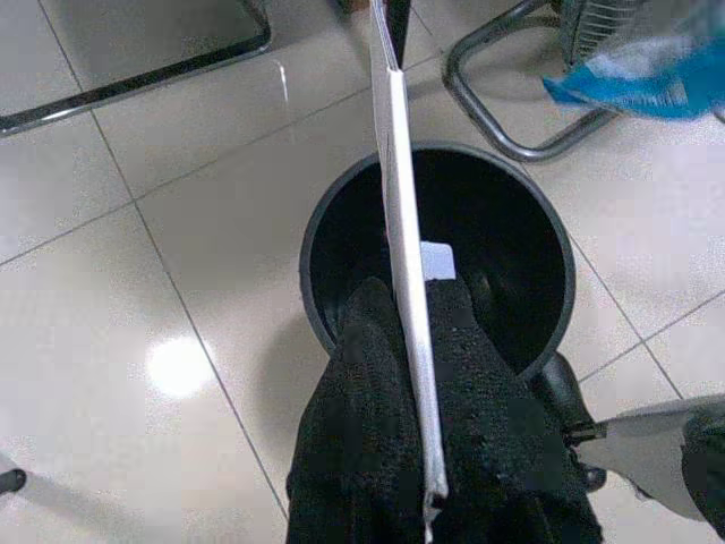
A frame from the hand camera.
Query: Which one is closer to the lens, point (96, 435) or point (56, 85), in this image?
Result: The nearer one is point (96, 435).
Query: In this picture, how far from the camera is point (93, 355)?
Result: I'd estimate 63.8 centimeters.
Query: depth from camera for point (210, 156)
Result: It's roughly 70.6 centimeters from the lens.
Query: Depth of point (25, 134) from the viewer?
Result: Estimated at 69.5 centimeters.
